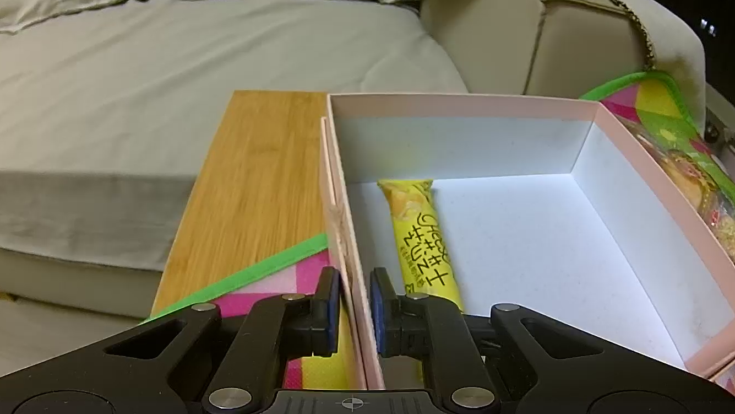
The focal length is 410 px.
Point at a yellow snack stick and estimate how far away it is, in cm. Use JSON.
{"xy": [422, 240], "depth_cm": 20.5}
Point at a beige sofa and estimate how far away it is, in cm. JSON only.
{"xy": [157, 63], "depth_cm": 52.4}
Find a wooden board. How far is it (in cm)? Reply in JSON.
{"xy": [251, 190], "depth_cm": 26.2}
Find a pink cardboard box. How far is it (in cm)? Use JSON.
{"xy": [669, 195], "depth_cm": 17.3}
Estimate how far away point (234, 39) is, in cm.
58.5
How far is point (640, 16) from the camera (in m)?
0.319
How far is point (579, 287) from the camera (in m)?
0.198
